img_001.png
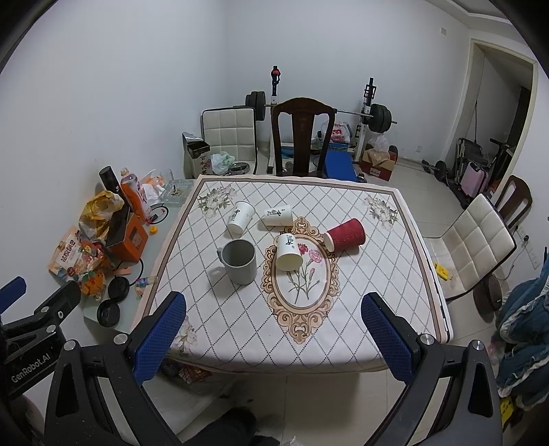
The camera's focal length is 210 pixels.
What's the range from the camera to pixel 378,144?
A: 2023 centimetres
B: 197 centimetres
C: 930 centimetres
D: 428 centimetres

B

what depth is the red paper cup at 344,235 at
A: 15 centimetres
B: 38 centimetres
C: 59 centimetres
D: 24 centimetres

C

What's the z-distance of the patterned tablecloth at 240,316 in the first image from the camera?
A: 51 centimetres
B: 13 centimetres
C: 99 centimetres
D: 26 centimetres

A

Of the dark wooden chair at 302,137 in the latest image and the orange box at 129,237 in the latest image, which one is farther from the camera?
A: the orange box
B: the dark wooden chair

B

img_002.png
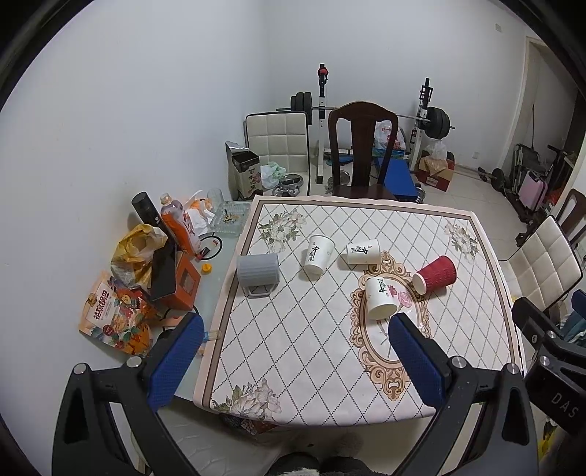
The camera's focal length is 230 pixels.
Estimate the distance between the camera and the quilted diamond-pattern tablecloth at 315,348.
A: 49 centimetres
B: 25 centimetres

A

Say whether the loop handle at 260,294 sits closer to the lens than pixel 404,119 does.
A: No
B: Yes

B

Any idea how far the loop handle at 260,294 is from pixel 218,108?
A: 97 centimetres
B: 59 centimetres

A

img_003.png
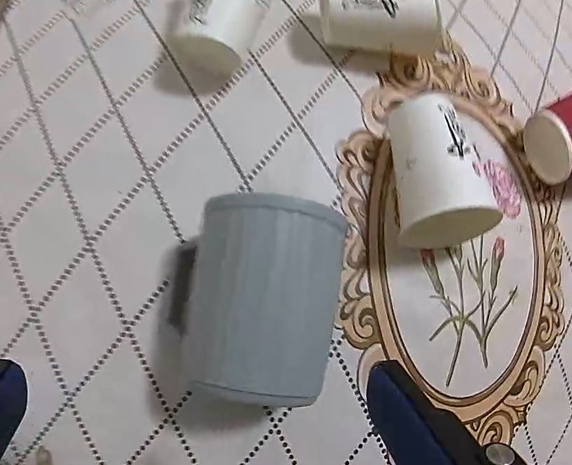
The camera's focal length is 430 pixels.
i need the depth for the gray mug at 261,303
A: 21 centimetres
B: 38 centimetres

A

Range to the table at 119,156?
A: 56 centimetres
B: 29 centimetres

B

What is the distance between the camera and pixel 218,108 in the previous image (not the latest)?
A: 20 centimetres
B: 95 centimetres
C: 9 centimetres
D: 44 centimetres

B

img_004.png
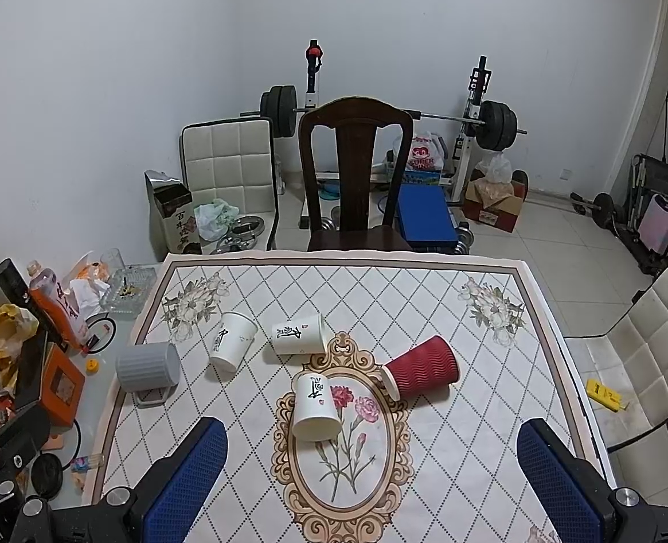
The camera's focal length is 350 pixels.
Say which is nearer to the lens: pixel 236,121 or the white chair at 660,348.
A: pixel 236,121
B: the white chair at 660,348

B

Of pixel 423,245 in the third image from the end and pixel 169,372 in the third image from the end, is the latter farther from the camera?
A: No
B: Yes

A

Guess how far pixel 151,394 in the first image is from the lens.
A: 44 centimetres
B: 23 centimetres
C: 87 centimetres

A

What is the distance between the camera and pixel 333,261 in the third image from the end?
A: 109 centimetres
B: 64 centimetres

B

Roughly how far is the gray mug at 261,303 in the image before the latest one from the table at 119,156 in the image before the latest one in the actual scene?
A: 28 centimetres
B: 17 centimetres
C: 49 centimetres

B

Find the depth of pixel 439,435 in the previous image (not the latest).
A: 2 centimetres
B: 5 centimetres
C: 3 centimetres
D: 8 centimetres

D

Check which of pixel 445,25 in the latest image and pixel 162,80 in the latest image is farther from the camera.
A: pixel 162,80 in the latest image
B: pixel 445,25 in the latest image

B

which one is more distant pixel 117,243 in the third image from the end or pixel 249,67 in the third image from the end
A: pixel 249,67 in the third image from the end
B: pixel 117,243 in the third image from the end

A

